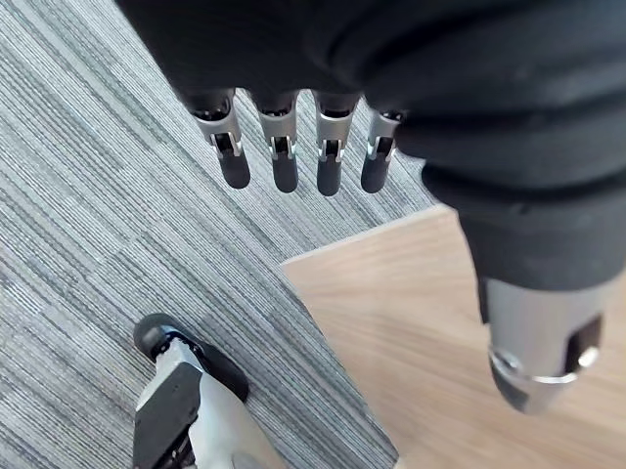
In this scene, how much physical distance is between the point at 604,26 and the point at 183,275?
512 mm

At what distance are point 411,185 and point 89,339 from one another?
0.65 m

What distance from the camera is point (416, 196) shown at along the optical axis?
2.253 ft

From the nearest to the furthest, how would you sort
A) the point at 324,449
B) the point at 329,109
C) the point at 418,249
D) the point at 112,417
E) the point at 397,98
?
the point at 397,98, the point at 329,109, the point at 418,249, the point at 112,417, the point at 324,449

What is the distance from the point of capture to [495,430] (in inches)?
9.58

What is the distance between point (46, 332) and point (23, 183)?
0.21m

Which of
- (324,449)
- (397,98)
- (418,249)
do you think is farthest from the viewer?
(324,449)

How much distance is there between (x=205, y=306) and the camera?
47.7 cm

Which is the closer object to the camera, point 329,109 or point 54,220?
point 329,109

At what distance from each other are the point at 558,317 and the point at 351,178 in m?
0.59

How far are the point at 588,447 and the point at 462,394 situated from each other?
0.09 m

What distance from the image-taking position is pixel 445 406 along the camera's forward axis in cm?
28.9

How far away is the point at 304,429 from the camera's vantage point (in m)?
0.50

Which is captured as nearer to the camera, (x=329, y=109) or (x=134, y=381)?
(x=329, y=109)

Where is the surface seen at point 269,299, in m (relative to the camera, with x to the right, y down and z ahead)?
(-0.092, 0.098, 0.516)

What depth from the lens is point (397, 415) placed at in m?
0.42

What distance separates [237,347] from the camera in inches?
19.03

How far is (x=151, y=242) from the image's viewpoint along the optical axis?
18.20 inches

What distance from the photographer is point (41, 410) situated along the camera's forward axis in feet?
1.27

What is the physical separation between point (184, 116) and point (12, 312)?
0.37 m

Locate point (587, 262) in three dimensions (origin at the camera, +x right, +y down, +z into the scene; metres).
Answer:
(0.039, 0.003, 0.043)

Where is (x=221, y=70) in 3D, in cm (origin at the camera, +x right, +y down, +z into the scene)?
(-2.2, -3.8, 6.5)

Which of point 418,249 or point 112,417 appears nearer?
point 418,249
